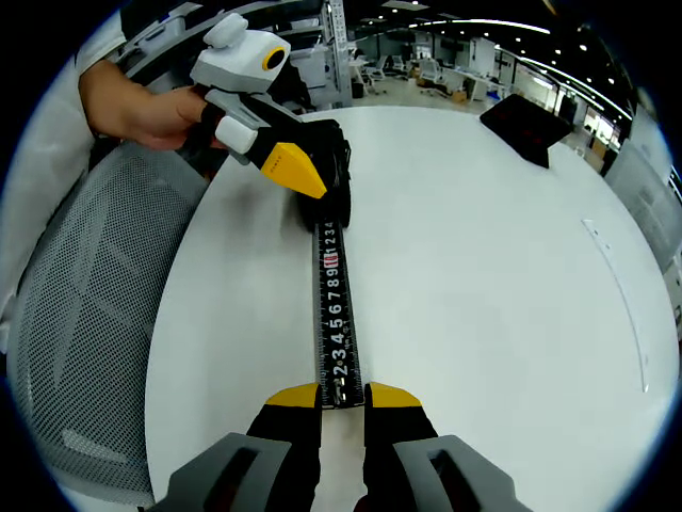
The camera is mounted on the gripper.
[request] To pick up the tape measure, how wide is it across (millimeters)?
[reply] Approximately 22 mm.
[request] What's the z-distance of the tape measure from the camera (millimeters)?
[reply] The depth is 111 mm.
